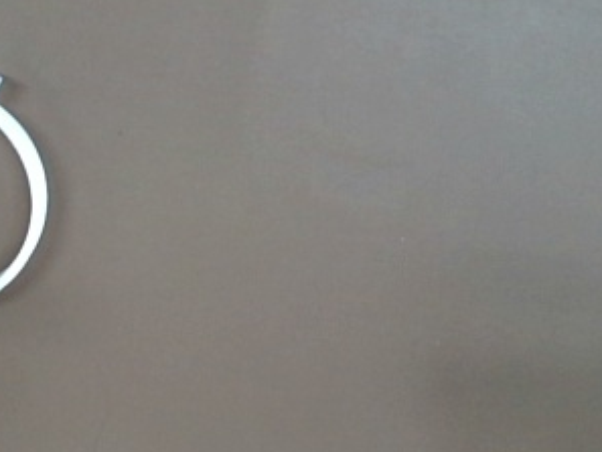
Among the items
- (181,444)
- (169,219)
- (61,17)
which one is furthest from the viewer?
(181,444)

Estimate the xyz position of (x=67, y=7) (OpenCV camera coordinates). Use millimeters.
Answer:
(-158, -149, 514)

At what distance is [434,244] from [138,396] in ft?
0.808

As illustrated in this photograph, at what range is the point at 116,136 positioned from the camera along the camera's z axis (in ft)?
1.767

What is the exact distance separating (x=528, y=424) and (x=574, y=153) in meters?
0.211

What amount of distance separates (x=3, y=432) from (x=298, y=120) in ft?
1.049

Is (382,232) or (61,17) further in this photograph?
(382,232)

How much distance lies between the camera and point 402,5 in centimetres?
55.8

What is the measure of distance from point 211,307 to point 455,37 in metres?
0.257

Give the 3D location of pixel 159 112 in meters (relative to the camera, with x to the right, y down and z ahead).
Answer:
(-0.099, -0.079, 0.541)

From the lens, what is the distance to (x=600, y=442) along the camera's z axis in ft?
2.153

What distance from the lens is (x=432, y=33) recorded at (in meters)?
0.566

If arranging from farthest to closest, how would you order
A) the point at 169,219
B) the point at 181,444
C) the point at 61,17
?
the point at 181,444 → the point at 169,219 → the point at 61,17

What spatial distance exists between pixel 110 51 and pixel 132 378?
23.9 cm

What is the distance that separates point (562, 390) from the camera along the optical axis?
2.103 feet

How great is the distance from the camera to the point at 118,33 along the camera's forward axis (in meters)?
0.524

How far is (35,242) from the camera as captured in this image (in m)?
0.532

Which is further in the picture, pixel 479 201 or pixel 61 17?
pixel 479 201

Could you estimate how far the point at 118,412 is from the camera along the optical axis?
580 millimetres

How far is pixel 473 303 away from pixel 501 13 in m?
0.210

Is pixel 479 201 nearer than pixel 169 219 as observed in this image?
No

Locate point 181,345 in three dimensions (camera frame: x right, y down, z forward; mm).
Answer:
(-89, 89, 579)

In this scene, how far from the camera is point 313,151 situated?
56.7cm
